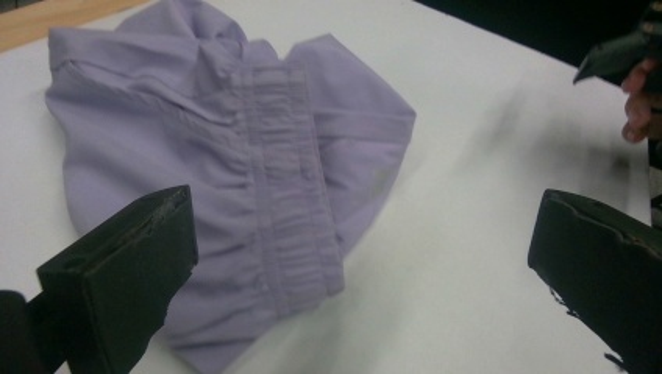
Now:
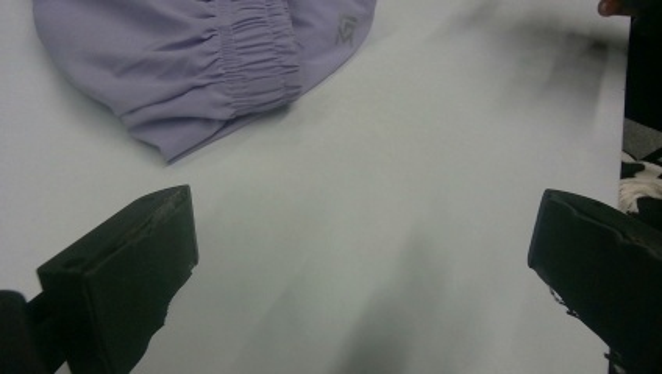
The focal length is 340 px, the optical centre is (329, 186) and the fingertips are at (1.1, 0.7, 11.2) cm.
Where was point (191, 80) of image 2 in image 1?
[236, 302]
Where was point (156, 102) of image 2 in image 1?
[201, 326]
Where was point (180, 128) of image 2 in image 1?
[223, 349]
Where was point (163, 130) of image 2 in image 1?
[206, 351]
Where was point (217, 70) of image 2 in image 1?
[261, 288]
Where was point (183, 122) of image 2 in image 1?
[227, 344]
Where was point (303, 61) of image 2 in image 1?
[338, 225]
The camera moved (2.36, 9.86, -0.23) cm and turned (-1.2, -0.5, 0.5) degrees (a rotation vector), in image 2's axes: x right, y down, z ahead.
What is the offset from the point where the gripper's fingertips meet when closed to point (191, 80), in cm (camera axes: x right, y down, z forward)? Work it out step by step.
Same point in image 1: (236, 302)
Lens distortion: small
Without the rotation = (236, 302) rotated by (1.2, 0.5, -0.5) degrees = (241, 295)
Disparity in y = 295 - 80 = 215 px
Pixels from centre = 295 - 186 = 109 px
Depth = (focal length * move down - pixels from centre * move ahead) / disparity = (340 * 9.86 - 109 * (-0.23)) / 215 = (3352.4 - (-25.07)) / 215 = 3377.47 / 215 = 15.7 cm
Right of the camera = (x - centre x) * depth / focal length = (191 - 329) * 15.7 / 340 = -6.4 cm
Down from the camera = (y - centre y) * depth / focal length = (80 - 186) * 15.7 / 340 = -4.9 cm
Offset = (right, down, depth) - fingertips = (-6.4, -4.9, 15.7) - (1.1, 0.7, 11.2) = (-7.5, -5.6, 4.5) cm
Between the fingers? no
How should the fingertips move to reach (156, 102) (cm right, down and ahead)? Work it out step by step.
Same point in image 1: (201, 326)
Lens distortion: small
Without the rotation = (201, 326) rotated by (1.2, 0.5, -0.5) degrees = (207, 318)
Disparity in y = 318 - 102 = 216 px
Pixels from centre = 318 - 186 = 132 px
Depth = (focal length * move down - pixels from centre * move ahead) / disparity = (340 * 9.86 - 132 * (-0.23)) / 216 = (3352.4 - (-30.36)) / 216 = 3382.76 / 216 = 15.7 cm
Right of the camera = (x - centre x) * depth / focal length = (156 - 329) * 15.7 / 340 = -8.0 cm
Down from the camera = (y - centre y) * depth / focal length = (102 - 186) * 15.7 / 340 = -3.9 cm
Offset = (right, down, depth) - fingertips = (-8.0, -3.9, 15.7) - (1.1, 0.7, 11.2) = (-9.1, -4.6, 4.5) cm
Between the fingers? no
